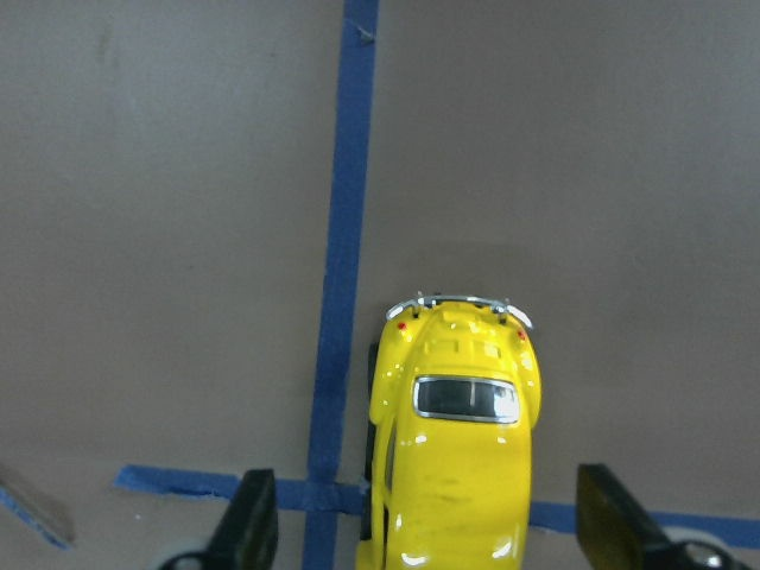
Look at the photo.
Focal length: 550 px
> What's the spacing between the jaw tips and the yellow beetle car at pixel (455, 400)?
~0.038 metres.
